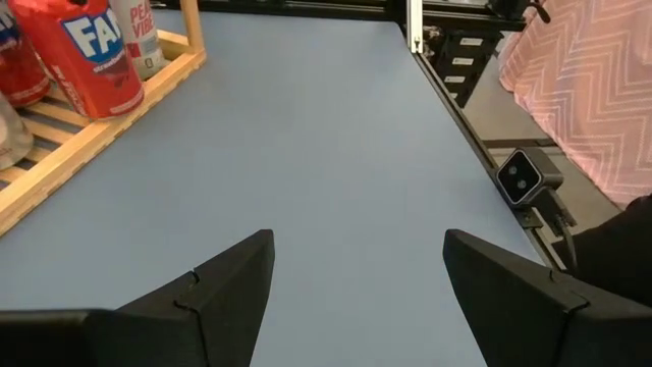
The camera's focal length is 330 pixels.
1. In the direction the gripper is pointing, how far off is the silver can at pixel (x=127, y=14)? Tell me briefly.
0.271 metres forward.
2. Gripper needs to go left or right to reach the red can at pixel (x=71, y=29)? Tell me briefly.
Looks like left.
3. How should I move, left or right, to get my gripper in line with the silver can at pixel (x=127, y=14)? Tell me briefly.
From what I can see, left.
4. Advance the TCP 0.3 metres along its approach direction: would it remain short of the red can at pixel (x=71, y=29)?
No.
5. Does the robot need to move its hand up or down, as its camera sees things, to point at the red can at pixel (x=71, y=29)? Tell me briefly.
Up, in the image.
